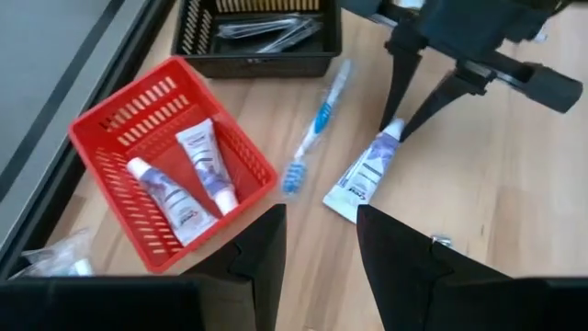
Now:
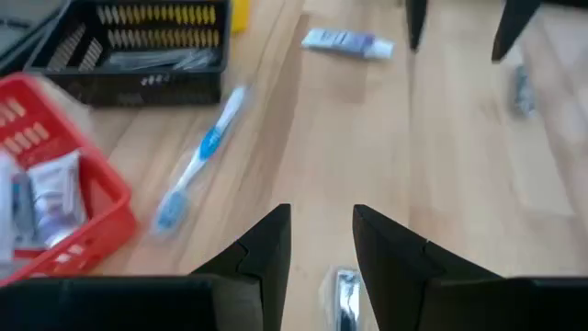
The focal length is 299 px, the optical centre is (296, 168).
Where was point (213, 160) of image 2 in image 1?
[325, 132]
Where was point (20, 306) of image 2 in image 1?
on the gripper
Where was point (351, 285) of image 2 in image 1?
hidden
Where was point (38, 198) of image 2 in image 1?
[197, 161]
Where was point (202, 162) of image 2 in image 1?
[317, 135]
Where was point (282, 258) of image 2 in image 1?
on the gripper
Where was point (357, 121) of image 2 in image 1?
hidden
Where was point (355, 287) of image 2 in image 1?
hidden
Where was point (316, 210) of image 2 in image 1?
[414, 182]
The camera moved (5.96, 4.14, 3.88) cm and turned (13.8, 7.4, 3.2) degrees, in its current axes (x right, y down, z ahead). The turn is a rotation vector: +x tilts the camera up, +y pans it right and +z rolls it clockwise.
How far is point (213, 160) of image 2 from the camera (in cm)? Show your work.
Same point in image 1: (325, 132)
Lens distortion: small
Without the rotation = (325, 132) rotated by (-13.8, -7.4, -3.2) degrees = (286, 204)
Shift in x = 286 - 213 = 73 px
Pixels from centre = 286 - 296 = -10 px
Depth = (focal length * move right - pixels from centre * move ahead) / shift = (299 * 5.96 - (-10) * 3.88) / 73 = (1782.04 - (-38.8)) / 73 = 1820.84 / 73 = 24.9 cm
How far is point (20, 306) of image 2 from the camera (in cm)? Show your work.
Same point in image 1: it moves with the camera, so can't triangulate
Estimated depth: about 3.6 cm
